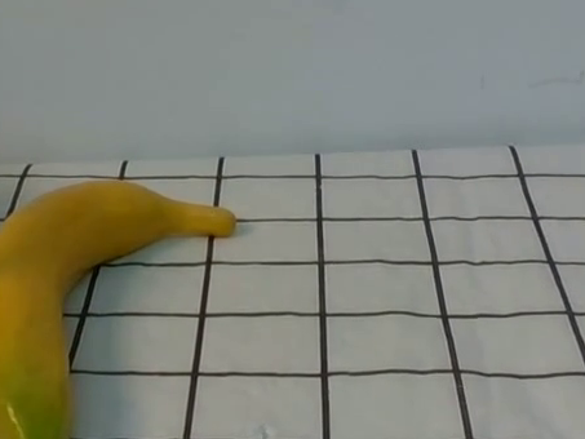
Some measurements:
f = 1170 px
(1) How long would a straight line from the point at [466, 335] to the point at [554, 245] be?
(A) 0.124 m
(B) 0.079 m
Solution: B
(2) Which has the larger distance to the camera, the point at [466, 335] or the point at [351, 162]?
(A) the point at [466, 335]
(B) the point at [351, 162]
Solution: B
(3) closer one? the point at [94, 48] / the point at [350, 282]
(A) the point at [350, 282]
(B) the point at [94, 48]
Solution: A
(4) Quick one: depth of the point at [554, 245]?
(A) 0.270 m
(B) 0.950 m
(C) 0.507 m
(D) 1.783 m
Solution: C
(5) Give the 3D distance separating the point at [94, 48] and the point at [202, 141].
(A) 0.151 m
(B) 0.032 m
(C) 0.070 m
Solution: C
